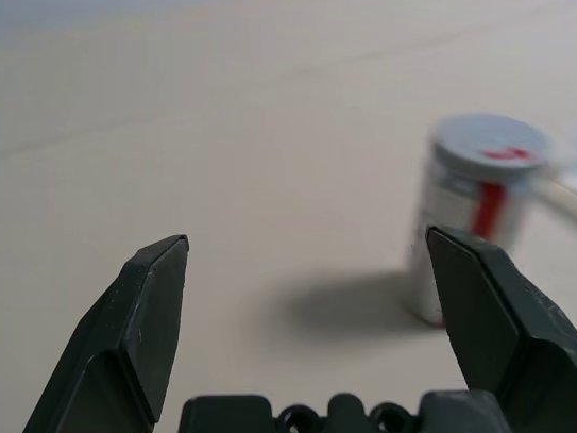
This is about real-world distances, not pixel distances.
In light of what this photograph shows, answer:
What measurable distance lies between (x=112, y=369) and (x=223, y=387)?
159mm

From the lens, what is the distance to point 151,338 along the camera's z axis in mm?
90

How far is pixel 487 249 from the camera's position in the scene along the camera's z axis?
0.324ft

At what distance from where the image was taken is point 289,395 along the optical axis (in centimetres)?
21.8

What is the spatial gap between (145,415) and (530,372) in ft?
0.26

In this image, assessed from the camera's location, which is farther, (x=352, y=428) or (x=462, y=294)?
(x=462, y=294)

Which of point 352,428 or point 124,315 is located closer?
point 352,428

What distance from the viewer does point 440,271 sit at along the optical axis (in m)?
0.12

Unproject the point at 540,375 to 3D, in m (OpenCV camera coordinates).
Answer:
(0.046, 0.029, 0.077)

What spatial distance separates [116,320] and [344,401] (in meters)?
0.05

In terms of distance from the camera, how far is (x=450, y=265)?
0.11 meters

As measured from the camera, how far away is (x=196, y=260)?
0.984ft

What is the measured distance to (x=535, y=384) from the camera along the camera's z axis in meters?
0.08

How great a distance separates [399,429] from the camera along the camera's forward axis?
0.204ft

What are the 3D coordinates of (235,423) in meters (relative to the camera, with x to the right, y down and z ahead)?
(-0.008, 0.030, 0.060)

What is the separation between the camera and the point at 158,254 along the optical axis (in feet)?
0.34

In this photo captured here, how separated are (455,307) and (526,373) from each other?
0.03 m

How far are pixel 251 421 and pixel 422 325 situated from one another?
21.4 cm

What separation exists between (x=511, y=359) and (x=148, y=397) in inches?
2.86

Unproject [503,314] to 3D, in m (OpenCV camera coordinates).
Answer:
(0.043, 0.020, 0.084)
